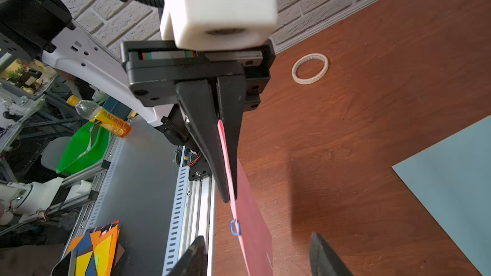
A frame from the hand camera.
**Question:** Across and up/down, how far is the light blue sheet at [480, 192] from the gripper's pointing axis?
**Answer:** Right by 28.8 centimeters / down by 8.1 centimeters.

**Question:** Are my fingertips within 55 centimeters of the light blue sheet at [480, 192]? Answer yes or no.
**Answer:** Yes.

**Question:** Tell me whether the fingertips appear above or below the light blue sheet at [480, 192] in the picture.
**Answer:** Below.

